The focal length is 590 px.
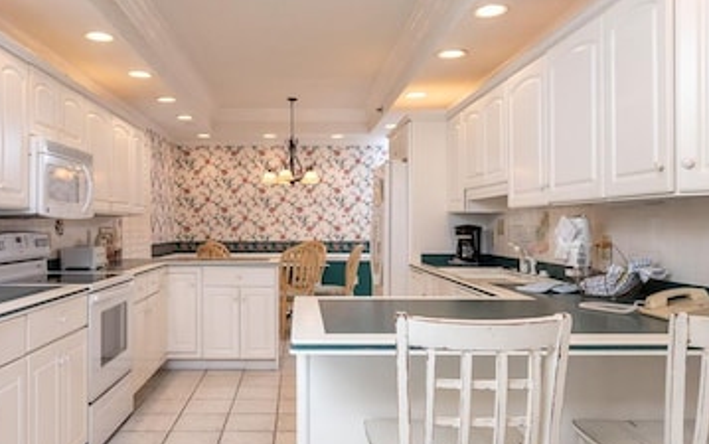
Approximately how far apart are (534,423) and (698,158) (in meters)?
1.01

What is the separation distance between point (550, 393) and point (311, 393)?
0.75 m

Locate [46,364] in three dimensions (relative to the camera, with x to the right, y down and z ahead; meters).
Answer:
(-1.29, 0.60, 2.41)

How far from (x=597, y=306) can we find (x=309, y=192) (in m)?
5.66

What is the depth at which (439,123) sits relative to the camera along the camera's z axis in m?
4.62

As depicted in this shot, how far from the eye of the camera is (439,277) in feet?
12.8

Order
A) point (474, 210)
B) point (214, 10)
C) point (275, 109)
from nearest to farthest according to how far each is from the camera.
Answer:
1. point (214, 10)
2. point (474, 210)
3. point (275, 109)

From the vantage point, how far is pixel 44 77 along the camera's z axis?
3.07m

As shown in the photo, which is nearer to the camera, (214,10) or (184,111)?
(214,10)

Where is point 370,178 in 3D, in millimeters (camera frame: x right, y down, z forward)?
(201, -570, 7840)

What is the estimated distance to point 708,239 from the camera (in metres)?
2.19

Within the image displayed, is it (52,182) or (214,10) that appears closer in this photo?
(52,182)

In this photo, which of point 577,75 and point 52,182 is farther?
point 52,182

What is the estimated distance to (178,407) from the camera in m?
3.78

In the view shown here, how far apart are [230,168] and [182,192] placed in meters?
0.67

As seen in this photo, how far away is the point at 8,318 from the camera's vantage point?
2093 millimetres

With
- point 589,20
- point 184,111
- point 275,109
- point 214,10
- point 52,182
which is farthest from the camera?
point 275,109

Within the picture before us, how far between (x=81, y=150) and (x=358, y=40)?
199 centimetres

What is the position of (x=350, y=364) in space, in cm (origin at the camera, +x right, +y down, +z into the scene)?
(-1, 45, 183)

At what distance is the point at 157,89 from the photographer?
14.4 feet

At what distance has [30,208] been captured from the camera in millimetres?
2900

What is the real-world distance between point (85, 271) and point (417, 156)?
2531mm

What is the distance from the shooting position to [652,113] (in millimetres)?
1972
